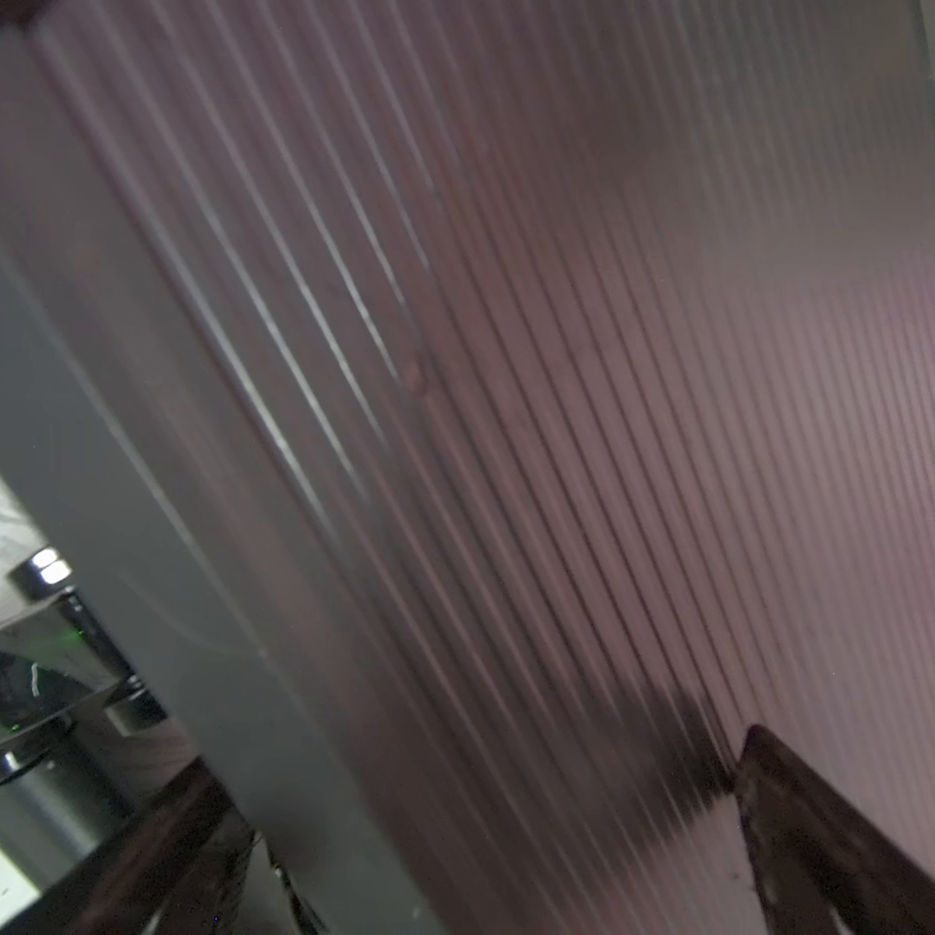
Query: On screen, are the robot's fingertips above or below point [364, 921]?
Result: above
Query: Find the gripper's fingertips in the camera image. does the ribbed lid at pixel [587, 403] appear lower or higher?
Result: higher
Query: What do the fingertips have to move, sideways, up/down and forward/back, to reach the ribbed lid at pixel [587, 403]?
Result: 0.5 inches to the right, then 2.3 inches up, then 0.5 inches forward
